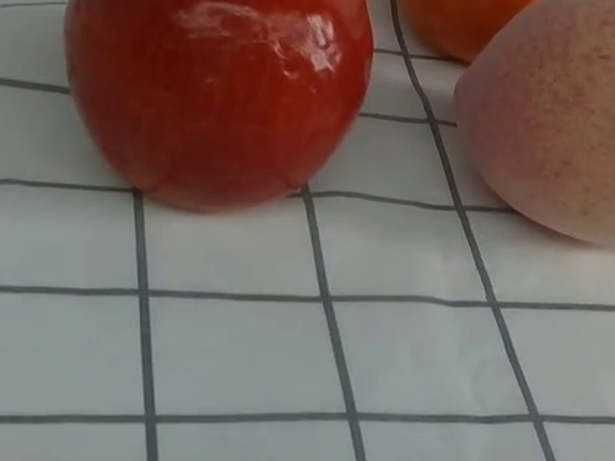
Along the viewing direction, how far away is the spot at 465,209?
It's about 32.6 cm away.
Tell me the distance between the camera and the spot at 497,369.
I'd say 28.8 cm.
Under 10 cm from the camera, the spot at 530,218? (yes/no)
No.
